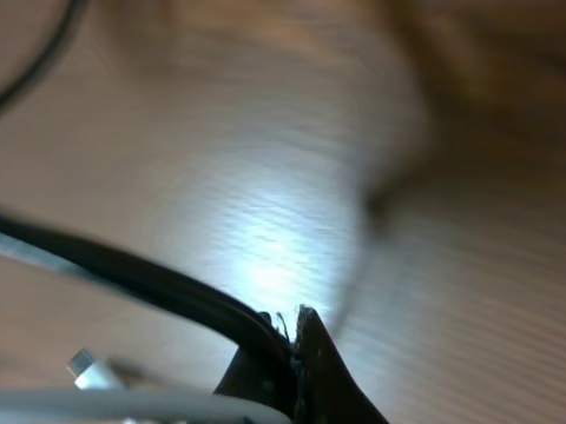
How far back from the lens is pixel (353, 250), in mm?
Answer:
127 millimeters, roughly.
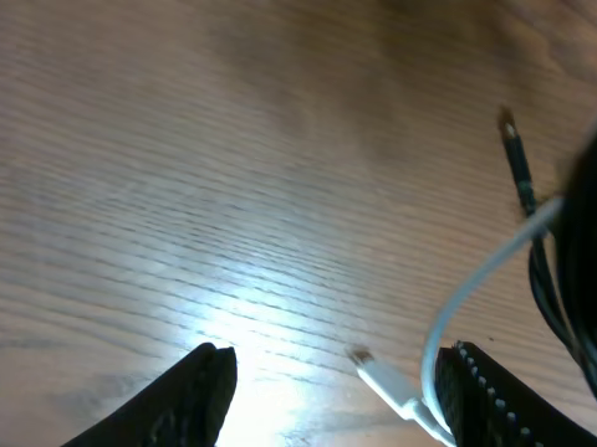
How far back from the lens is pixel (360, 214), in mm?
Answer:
185 millimeters, roughly.
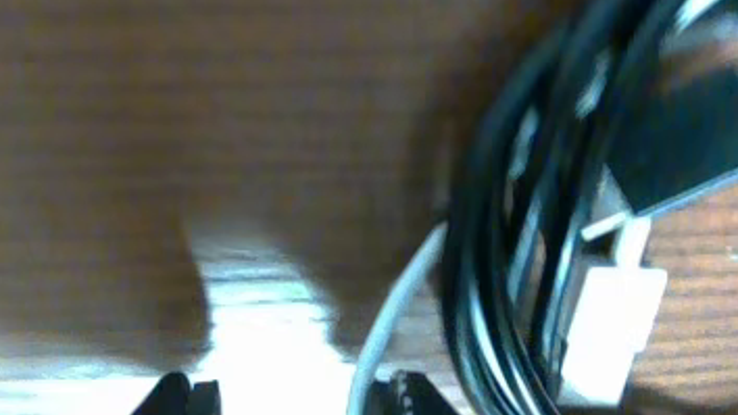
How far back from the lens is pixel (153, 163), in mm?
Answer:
89 millimeters, roughly.
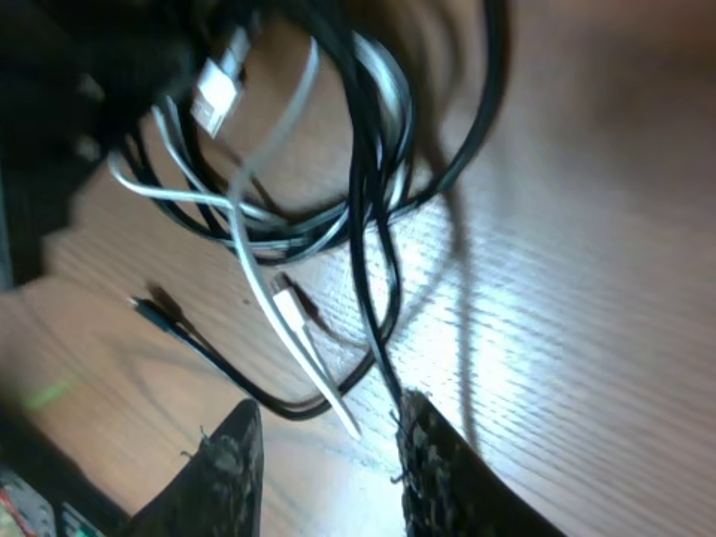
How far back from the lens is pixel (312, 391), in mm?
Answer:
222 millimeters, roughly.
